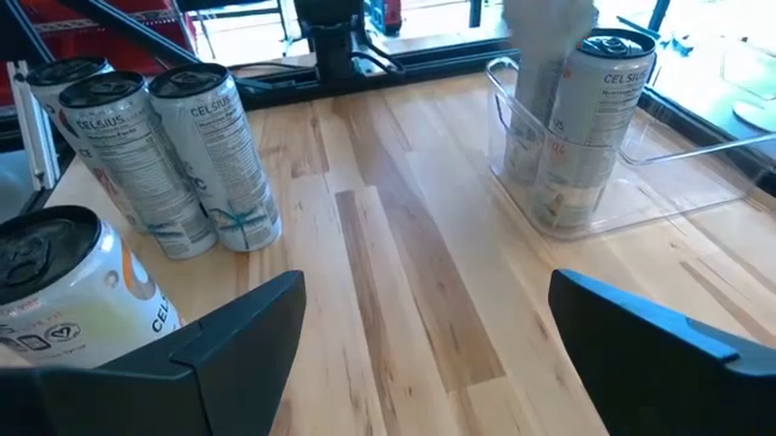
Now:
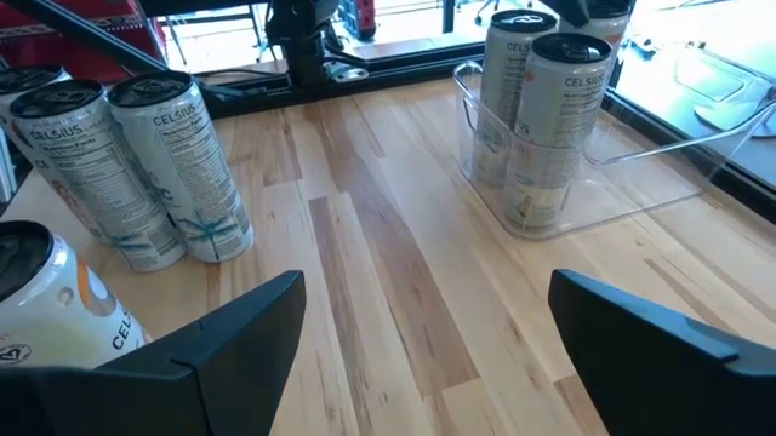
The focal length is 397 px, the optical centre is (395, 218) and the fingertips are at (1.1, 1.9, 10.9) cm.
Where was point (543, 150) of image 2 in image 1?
[578, 148]
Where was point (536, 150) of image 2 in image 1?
[570, 148]
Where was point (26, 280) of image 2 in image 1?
[76, 262]
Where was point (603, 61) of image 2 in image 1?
[646, 56]
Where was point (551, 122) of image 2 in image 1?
[587, 120]
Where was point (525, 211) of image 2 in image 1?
[556, 210]
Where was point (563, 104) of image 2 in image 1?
[601, 101]
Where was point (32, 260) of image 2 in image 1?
[81, 244]
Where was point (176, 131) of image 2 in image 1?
[211, 122]
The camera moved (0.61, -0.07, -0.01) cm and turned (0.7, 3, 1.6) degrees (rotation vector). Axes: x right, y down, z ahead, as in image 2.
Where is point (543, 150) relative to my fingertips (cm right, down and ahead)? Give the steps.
In image 1: (578, 148)
Lens distortion: small
Without the rotation = (578, 148) rotated by (-0.7, -3, -1.6) degrees = (551, 150)
Parallax in x = 551 - 543 = 8 px, too small to triangulate
Depth by eye ~ 30.3 cm
Right of the camera = (x - centre x) * depth / focal length = (543 - 395) * 30.3 / 397 = 11.3 cm
Down from the camera = (y - centre y) * depth / focal length = (150 - 218) * 30.3 / 397 = -5.2 cm
Offset = (right, down, depth) - fingertips = (11.3, -5.2, 30.3) - (1.1, 1.9, 10.9) = (10.2, -7.1, 19.4) cm
Between the fingers? no
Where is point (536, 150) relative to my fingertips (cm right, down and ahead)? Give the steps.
In image 1: (570, 148)
Lens distortion: small
Without the rotation = (570, 148) rotated by (-0.7, -3, -1.6) degrees = (543, 150)
Parallax in x = 543 - 536 = 7 px, too small to triangulate
Depth by eye ~ 30.6 cm
Right of the camera = (x - centre x) * depth / focal length = (536 - 395) * 30.6 / 397 = 10.9 cm
Down from the camera = (y - centre y) * depth / focal length = (150 - 218) * 30.6 / 397 = -5.2 cm
Offset = (right, down, depth) - fingertips = (10.9, -5.2, 30.6) - (1.1, 1.9, 10.9) = (9.8, -7.1, 19.7) cm
Between the fingers? no
